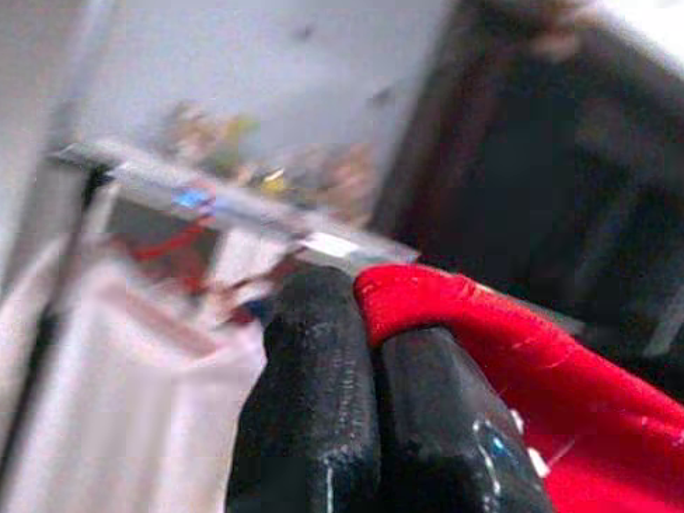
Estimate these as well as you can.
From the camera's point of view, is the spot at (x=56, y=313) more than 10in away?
Yes
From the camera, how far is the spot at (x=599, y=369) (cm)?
I'd say 8.7cm.
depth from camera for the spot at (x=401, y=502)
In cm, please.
6.1cm.
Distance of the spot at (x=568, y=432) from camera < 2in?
No
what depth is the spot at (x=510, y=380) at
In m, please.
The spot at (x=510, y=380) sits about 0.084m away.
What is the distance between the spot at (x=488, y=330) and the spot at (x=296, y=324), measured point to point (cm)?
It comes to 2.8cm.
